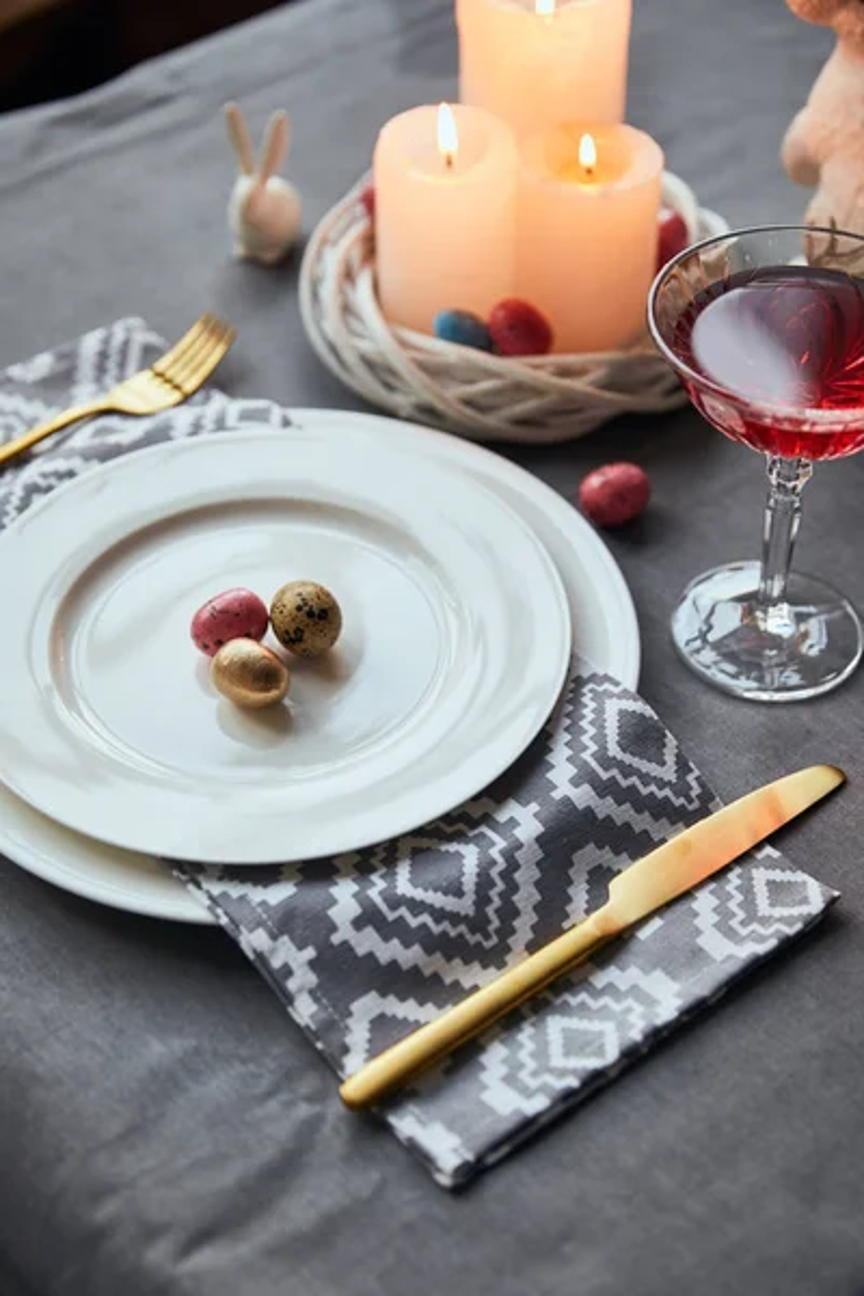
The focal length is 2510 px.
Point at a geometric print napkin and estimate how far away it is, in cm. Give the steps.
Position in the image: (500, 912)
Edge pixels: (292, 1016), (772, 854)
Span in the image = sqrt((772 - 292)**2 + (1016 - 854)**2) = 507 px
Physical span ~ 18.6 cm
Depth = focal length * physical span / span in the image = 2510 * 18.6 / 507 = 92.1 cm
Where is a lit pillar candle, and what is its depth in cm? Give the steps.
Position in the image: (443, 214)
Edge pixels: (430, 331), (454, 109)
Span in the image = sqrt((454 - 430)**2 + (331 - 109)**2) = 223 px
Physical span ~ 10.1 cm
Depth = focal length * physical span / span in the image = 2510 * 10.1 / 223 = 113.7 cm
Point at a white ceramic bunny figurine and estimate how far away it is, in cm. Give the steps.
Position in the image: (262, 193)
Edge pixels: (236, 104), (268, 264)
Span in the image = sqrt((268 - 236)**2 + (264 - 104)**2) = 163 px
Physical span ~ 8.0 cm
Depth = focal length * physical span / span in the image = 2510 * 8.0 / 163 = 123.2 cm
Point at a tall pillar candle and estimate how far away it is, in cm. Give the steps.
Position in the image: (588, 232)
Edge pixels: (588, 351), (592, 126)
Span in the image = sqrt((592 - 588)**2 + (351 - 126)**2) = 225 px
Physical span ~ 10.1 cm
Depth = focal length * physical span / span in the image = 2510 * 10.1 / 225 = 112.7 cm
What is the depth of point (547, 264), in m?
1.137
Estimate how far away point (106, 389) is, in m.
1.159
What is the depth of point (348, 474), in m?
1.076
